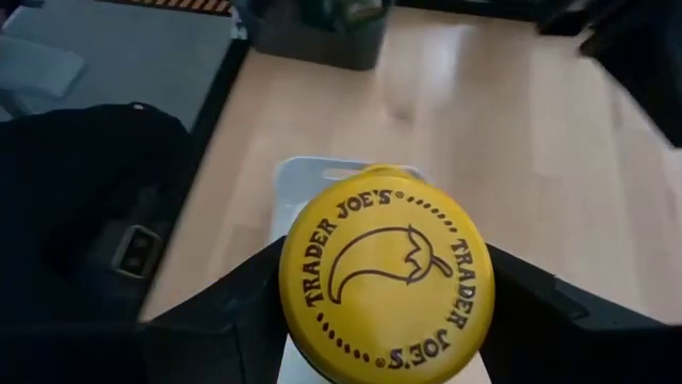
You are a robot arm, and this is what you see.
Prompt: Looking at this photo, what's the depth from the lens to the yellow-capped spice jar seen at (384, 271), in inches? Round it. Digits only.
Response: 3

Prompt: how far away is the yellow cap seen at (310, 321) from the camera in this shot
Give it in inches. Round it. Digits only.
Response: 3

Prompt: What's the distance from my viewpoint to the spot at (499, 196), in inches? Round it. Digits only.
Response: 15

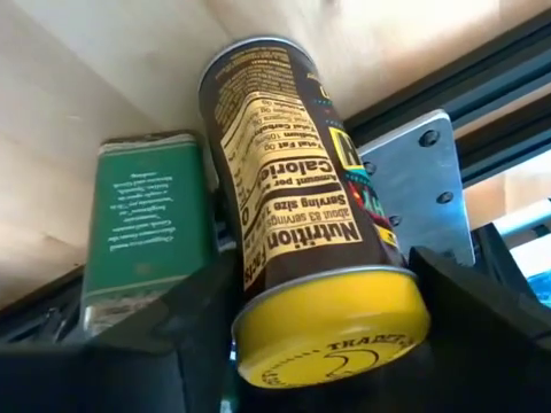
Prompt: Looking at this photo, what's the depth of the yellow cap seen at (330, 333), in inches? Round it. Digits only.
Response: 3

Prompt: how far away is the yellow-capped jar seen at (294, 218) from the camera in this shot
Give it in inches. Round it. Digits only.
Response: 4

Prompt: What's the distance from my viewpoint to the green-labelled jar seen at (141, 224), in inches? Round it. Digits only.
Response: 5

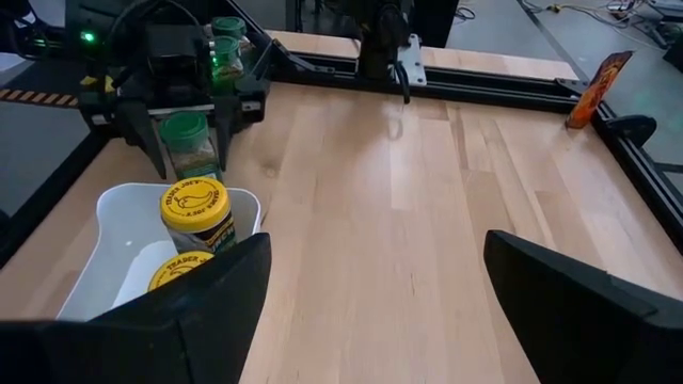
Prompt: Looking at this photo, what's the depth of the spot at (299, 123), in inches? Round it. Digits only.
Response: 20

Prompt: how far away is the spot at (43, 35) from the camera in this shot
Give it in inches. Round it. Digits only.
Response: 23

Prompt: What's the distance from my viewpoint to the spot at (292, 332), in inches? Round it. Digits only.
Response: 12

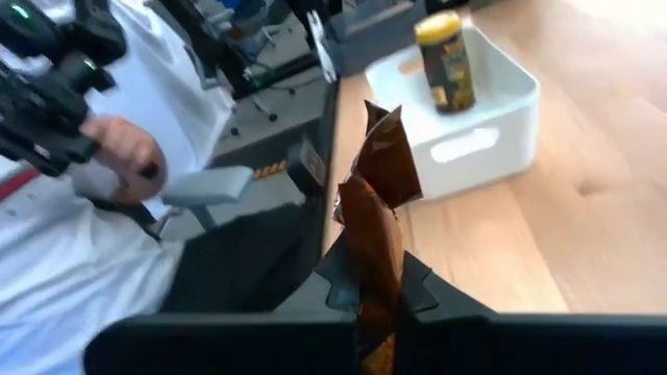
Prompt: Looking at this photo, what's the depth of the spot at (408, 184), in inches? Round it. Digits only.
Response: 4

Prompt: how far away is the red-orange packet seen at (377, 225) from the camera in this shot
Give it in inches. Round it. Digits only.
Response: 3

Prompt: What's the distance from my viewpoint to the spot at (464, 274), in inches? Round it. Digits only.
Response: 11

